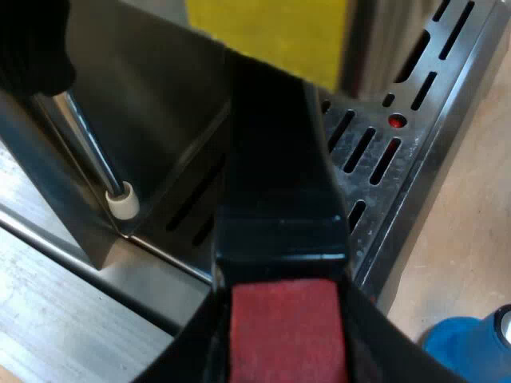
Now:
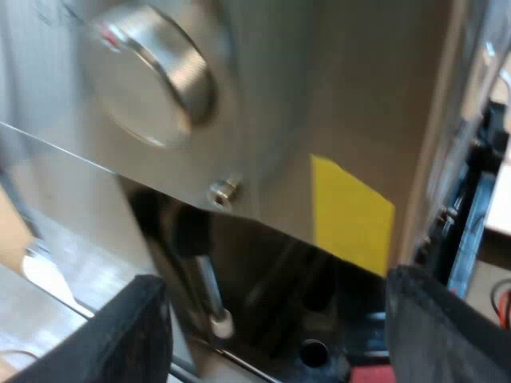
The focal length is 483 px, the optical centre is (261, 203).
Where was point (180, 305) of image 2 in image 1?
[48, 172]
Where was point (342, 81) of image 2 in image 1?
out of view
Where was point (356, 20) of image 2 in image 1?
out of view
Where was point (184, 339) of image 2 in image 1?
[66, 220]
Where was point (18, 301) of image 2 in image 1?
out of view
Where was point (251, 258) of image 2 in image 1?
[168, 117]
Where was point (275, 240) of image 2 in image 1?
[206, 98]
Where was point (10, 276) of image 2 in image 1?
out of view
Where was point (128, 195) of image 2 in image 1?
out of view
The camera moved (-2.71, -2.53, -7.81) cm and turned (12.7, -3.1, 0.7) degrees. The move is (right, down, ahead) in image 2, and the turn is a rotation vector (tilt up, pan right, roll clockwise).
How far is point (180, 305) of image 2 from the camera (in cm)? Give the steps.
Match in image 1: (48, 172)
Lens distortion: small
With the camera's turn undone = (48, 172) rotated by (-12.7, 3.1, -0.7) degrees = (77, 282)
Shift in x = 77 - 180 = -103 px
Pixels from centre = 77 - 261 = -184 px
Depth = (focal length · move right - pixels from centre · move ahead) / shift = (483 · (-2.71) - (-184) · (-7.81)) / (-103) = (-1308.93 - 1437.04) / (-103) = -2745.97 / (-103) = 26.7 cm
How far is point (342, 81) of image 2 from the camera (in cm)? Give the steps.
Match in image 1: out of view, so can't triangulate
Estimated depth ≈ 12.0 cm
